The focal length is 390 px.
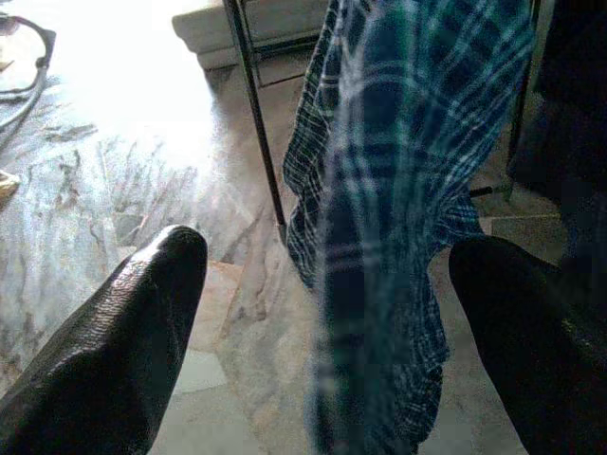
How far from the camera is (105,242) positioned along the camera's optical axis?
0.938 metres

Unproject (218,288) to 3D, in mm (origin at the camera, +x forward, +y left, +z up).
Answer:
(843, 193, -139)

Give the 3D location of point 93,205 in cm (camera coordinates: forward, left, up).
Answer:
(101.0, 56.3, 5.3)

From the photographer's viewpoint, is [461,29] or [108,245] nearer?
[461,29]

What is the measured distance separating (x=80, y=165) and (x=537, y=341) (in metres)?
1.260

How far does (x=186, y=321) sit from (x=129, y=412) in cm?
2.5

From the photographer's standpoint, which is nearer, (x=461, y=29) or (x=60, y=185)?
(x=461, y=29)

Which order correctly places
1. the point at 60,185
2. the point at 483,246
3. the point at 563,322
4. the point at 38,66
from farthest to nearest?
the point at 38,66 > the point at 60,185 > the point at 483,246 > the point at 563,322

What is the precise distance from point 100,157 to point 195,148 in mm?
284

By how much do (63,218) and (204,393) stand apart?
61.6cm

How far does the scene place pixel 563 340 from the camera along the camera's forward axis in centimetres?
6.1

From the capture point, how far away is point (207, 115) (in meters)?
1.184

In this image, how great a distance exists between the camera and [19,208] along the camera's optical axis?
1.026 m

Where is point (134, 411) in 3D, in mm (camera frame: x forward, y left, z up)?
(63, 29, -31)

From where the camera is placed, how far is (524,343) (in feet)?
0.232

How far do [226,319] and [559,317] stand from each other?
789mm

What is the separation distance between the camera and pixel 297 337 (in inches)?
30.26

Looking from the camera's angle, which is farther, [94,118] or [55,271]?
[94,118]

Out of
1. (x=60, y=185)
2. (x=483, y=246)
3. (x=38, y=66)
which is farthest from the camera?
(x=38, y=66)

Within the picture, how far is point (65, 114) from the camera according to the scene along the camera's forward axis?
124.8 cm

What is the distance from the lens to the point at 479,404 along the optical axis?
67.8 centimetres

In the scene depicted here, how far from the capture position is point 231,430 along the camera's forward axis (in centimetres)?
68.2

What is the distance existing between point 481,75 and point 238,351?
2.434ft
